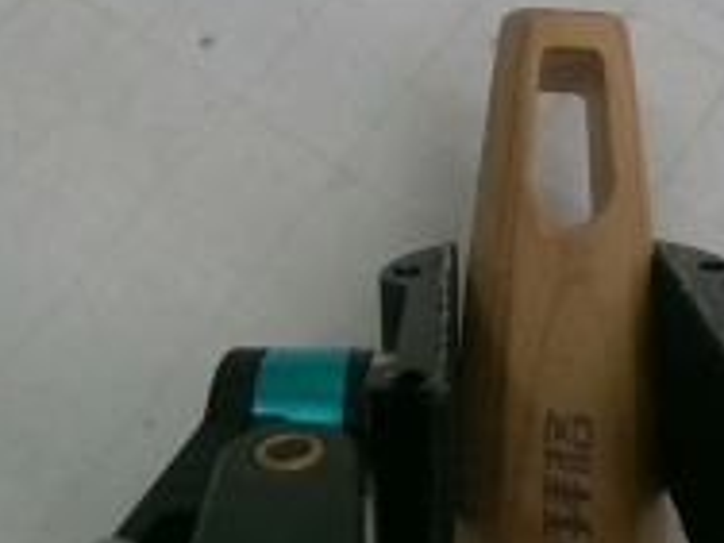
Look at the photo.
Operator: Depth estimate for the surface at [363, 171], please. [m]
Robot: About 0.12 metres
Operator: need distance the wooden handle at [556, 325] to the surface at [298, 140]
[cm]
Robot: About 6 centimetres
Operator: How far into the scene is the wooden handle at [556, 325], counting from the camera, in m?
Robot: About 0.08 metres
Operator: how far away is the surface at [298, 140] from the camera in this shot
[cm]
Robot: About 13 centimetres
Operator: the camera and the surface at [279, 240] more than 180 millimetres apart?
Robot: No
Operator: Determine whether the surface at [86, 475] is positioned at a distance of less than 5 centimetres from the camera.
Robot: No
